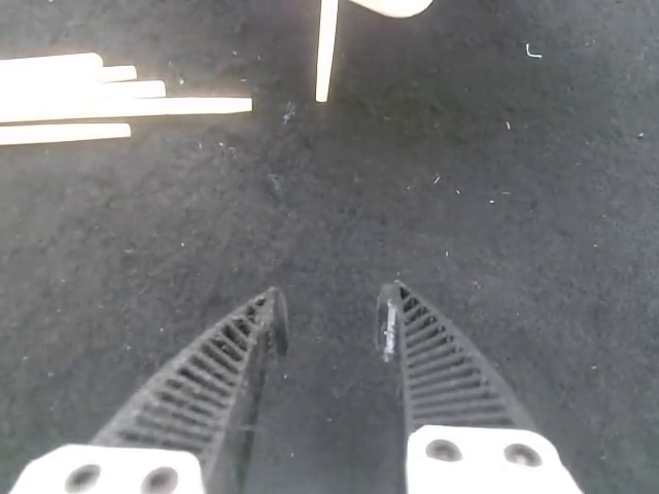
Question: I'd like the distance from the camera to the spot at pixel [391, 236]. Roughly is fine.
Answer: About 10 cm

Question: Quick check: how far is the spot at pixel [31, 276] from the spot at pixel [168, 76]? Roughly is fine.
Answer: About 5 cm

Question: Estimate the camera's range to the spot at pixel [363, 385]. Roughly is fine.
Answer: About 9 cm

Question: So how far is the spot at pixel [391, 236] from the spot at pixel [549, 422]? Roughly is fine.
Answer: About 5 cm

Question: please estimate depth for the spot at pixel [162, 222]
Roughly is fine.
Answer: About 9 cm

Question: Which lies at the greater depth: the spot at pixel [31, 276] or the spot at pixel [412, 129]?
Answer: The spot at pixel [412, 129]

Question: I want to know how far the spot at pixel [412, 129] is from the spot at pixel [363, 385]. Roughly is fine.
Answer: About 6 cm

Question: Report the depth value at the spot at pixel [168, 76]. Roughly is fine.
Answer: About 10 cm

